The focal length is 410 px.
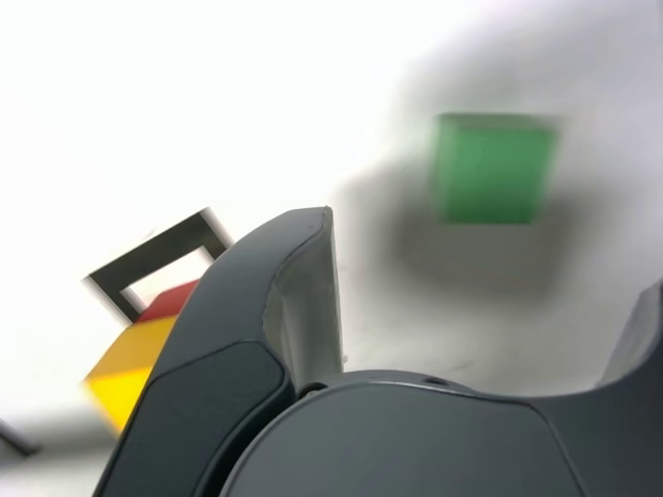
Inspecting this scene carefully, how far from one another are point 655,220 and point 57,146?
0.32 metres

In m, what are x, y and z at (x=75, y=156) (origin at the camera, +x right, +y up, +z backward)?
(-0.137, 0.050, -0.216)

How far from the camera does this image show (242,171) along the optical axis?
213 mm

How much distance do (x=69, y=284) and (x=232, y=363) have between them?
0.777 feet

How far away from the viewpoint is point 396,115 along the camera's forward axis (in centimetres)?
19.4

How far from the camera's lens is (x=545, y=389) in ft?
0.87

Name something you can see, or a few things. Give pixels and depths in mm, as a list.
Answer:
- green cube (489, 169): 160 mm
- red cube (171, 300): 232 mm
- yellow cube (130, 374): 174 mm

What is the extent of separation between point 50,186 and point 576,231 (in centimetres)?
29.1

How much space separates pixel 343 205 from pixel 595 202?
0.426ft

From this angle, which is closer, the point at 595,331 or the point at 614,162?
the point at 614,162

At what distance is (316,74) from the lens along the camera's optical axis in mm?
189

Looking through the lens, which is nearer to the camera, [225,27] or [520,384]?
[225,27]

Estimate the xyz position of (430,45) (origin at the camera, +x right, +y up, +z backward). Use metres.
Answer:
(0.046, 0.091, -0.179)

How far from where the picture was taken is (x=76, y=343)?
0.914 ft

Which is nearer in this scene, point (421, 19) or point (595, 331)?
point (421, 19)

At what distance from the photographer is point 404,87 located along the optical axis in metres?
0.19

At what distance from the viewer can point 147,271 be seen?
0.25 m

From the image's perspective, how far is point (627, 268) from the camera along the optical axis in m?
0.22
